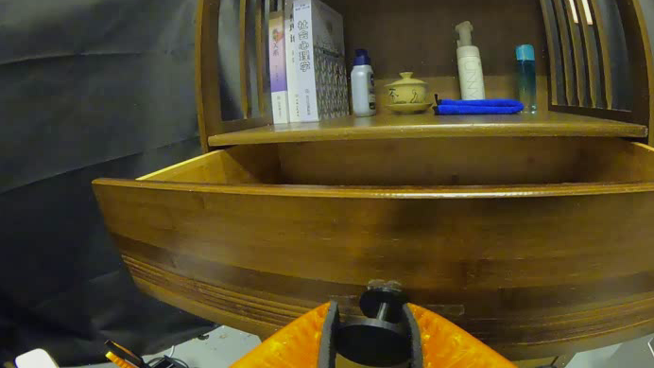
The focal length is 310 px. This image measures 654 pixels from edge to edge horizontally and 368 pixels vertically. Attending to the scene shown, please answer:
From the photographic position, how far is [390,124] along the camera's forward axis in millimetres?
324

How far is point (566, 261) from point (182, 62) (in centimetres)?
113.8

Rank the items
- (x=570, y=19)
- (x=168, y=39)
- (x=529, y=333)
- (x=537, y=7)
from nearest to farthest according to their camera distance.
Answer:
1. (x=529, y=333)
2. (x=570, y=19)
3. (x=537, y=7)
4. (x=168, y=39)

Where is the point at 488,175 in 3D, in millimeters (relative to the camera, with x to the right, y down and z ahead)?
(216, -12, 377)

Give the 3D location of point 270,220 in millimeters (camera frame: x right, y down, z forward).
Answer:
(-30, 22, 159)

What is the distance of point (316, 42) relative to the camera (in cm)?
45.9

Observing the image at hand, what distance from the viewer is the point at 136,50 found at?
0.773 metres

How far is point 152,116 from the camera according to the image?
2.810ft

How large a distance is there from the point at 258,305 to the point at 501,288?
148mm

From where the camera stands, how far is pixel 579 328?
124mm

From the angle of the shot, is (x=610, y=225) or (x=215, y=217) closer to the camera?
(x=610, y=225)

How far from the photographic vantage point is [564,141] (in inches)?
12.67

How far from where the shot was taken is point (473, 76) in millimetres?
470

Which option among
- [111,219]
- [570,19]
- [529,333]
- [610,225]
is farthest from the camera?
[570,19]

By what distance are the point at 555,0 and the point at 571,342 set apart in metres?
0.593

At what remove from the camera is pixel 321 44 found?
48.0 centimetres

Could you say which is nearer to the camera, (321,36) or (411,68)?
(321,36)

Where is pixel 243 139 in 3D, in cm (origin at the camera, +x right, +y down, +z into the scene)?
(-10.5, -6.2, 37.2)

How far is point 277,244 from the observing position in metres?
0.164

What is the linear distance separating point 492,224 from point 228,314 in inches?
7.55

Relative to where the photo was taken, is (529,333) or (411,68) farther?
(411,68)

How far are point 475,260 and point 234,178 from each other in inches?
13.08

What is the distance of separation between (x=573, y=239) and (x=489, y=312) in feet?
0.213
